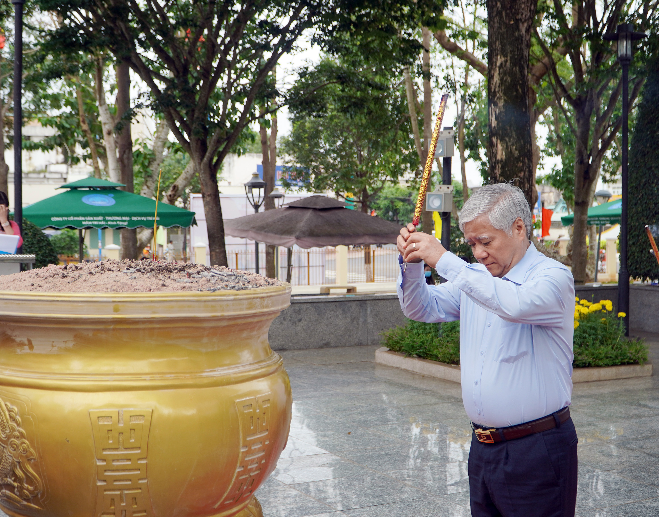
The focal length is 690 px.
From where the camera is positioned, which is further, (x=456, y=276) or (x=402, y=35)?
(x=402, y=35)

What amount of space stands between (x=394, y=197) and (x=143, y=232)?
4217 centimetres

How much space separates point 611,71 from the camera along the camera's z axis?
13914 millimetres

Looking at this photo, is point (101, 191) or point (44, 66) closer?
point (101, 191)

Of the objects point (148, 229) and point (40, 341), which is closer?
point (40, 341)

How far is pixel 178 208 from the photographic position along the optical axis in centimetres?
1271

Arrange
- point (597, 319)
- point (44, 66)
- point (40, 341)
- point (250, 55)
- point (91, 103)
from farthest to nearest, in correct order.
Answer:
1. point (91, 103)
2. point (44, 66)
3. point (250, 55)
4. point (597, 319)
5. point (40, 341)

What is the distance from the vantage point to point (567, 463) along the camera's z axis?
2.36 meters

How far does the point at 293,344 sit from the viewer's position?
10375 millimetres

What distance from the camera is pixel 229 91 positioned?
11742mm

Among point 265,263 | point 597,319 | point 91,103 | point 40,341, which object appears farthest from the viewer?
point 265,263

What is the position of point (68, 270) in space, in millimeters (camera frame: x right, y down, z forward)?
(-852, 40, 2262)

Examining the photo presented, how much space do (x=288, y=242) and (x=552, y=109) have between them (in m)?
13.4

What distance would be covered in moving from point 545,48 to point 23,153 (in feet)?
121

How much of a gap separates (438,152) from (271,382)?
669 centimetres

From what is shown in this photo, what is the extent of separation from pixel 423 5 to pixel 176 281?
35.7 ft

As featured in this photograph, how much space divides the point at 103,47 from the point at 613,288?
32.4ft

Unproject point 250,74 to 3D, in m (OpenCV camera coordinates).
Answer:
(-1.57, -3.65, 13.68)

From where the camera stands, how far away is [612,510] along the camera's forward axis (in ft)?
12.9

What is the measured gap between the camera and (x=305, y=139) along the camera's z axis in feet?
99.4

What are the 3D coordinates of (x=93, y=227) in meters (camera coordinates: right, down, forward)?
(-4.10, -0.54, 12.02)

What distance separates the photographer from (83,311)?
186 cm

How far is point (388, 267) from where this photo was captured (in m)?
27.2
